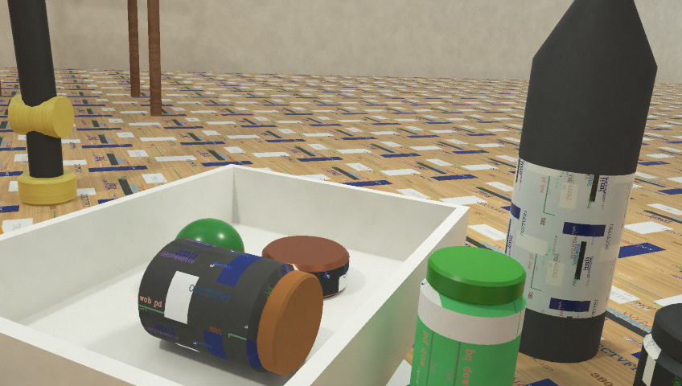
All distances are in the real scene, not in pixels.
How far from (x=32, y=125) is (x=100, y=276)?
29.7cm

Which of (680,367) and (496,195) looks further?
(496,195)

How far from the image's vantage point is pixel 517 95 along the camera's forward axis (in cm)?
266.9

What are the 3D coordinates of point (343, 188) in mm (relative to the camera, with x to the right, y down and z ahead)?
(2, -5, 644)

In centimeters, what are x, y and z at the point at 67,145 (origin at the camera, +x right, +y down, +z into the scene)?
(-51.8, -8.9, 108.7)

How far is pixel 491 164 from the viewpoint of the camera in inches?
45.86

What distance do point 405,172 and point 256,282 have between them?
0.692 meters

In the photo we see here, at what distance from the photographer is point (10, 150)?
1.022 meters

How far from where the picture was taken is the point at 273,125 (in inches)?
57.39

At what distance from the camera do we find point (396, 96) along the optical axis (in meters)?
2.306

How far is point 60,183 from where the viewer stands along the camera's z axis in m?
0.745

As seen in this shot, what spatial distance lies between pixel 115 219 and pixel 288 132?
85.5 cm

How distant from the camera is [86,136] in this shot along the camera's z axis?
46.53 inches

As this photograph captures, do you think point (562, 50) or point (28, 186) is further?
point (28, 186)

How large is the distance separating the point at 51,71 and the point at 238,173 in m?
0.271

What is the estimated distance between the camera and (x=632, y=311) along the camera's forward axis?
0.555 m

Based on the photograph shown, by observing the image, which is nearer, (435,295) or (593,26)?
(435,295)
